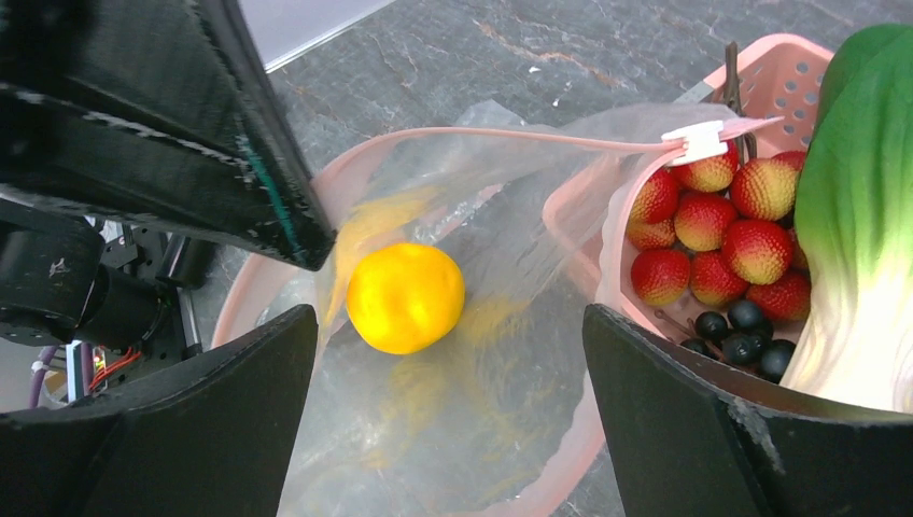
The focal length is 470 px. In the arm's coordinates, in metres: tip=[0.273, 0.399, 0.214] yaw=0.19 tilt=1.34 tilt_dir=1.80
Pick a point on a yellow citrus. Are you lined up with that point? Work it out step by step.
Yellow citrus: at (407, 288)
Going straight down, the gripper lands at: (506, 405)
Offset right in the image ≈ -0.051 m
Offset up in the image ≈ 0.060 m
Image right, in the arm's axes = (cos(yaw), sin(yaw)) = (cos(0.19), sin(0.19)) = (0.982, 0.189)
Image up, in the arm's axes = (-sin(yaw), cos(yaw)) = (-0.189, 0.982)
Move = offset right · image right + offset up · image up = -0.051 · (0.982, 0.189) + 0.060 · (-0.189, 0.982) = (-0.061, 0.049) m
Goal = tip + move = (0.273, 0.399) + (-0.061, 0.049) = (0.212, 0.448) m
Length of the move = √((-0.061)² + 0.049²) = 0.078 m
Lined up (within 0.02 m)? 0.078 ≥ 0.02, so no
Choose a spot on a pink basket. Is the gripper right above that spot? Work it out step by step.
Pink basket: at (784, 61)
Going straight down, the gripper lands at: (506, 405)
Offset right in the image ≈ 0.203 m
Offset up in the image ≈ 0.201 m
Image right, in the arm's axes = (cos(yaw), sin(yaw)) = (cos(0.19), sin(0.19)) = (0.982, 0.189)
Image up, in the arm's axes = (-sin(yaw), cos(yaw)) = (-0.189, 0.982)
Move = offset right · image right + offset up · image up = 0.203 · (0.982, 0.189) + 0.201 · (-0.189, 0.982) = (0.161, 0.236) m
Goal = tip + move = (0.273, 0.399) + (0.161, 0.236) = (0.434, 0.635) m
Length of the move = √(0.161² + 0.236²) = 0.286 m
Lined up (within 0.02 m)? 0.286 ≥ 0.02, so no
